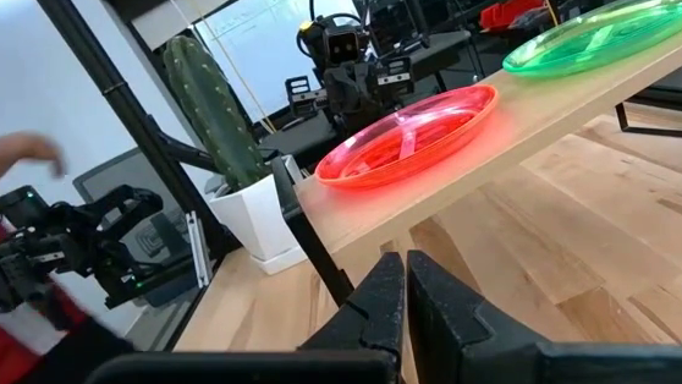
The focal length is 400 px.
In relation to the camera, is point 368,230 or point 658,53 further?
point 658,53

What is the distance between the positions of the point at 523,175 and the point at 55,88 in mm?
3095

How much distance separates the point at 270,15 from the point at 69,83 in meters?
1.451

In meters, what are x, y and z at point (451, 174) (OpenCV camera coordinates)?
(0.068, -0.011, 0.238)

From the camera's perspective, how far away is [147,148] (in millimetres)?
740

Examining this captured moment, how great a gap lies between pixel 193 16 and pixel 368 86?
124.64 inches

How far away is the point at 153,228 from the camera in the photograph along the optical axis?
232.6 cm

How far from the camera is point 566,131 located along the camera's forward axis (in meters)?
0.238

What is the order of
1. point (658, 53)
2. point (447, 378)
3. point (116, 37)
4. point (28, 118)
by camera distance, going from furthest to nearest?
point (116, 37) → point (28, 118) → point (658, 53) → point (447, 378)

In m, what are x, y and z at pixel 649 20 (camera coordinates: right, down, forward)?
(0.263, -0.146, 0.321)

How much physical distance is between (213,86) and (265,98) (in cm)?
277.1

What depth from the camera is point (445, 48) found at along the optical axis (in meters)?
1.017

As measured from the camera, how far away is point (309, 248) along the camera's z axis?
21.8cm

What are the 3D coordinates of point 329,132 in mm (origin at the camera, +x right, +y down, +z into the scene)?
(-30, -164, 1107)

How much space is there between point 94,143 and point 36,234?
2240 millimetres

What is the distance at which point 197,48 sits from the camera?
540 millimetres

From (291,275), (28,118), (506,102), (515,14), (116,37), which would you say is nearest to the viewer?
(506,102)

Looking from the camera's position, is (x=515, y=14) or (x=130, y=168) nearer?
(x=130, y=168)

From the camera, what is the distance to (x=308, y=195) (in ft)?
1.129

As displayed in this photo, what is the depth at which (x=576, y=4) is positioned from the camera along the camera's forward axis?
6.887 ft

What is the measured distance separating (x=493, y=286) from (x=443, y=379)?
0.315 meters

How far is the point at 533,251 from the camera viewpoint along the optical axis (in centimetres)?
36.8

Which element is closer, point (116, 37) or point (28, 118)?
point (28, 118)
